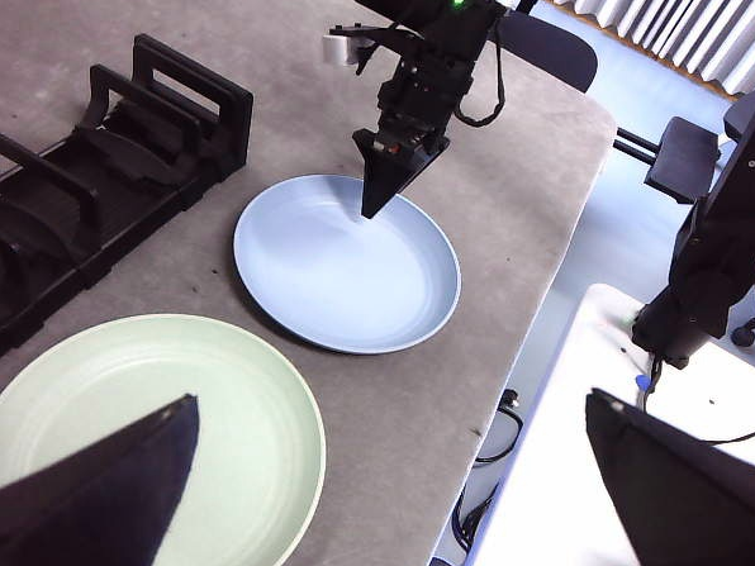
What distance along the pointing axis separates the jaws from the green plate at column 232, row 408 (inches)?
Answer:
9.2 inches
Is the blue plate at column 345, row 270 less than 30 inches away from the gripper tips or not? Reply YES or NO.
Answer:
YES
how far is the hand from the white stand at column 574, row 408 at the finger tips
In inches, please.
Answer:
15.6 inches
Relative to the gripper, how far over to the left or right is the green plate at column 232, row 408 (inches)?
Answer:
left: 4.4 inches
